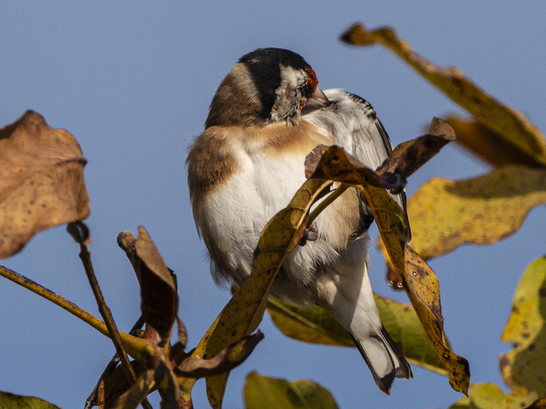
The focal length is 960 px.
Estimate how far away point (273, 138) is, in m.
0.340
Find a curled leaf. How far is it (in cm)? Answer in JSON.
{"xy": [339, 336], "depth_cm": 30.6}
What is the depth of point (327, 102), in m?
0.359
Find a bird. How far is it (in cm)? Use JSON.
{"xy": [270, 179], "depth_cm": 32.8}
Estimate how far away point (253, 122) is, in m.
0.352
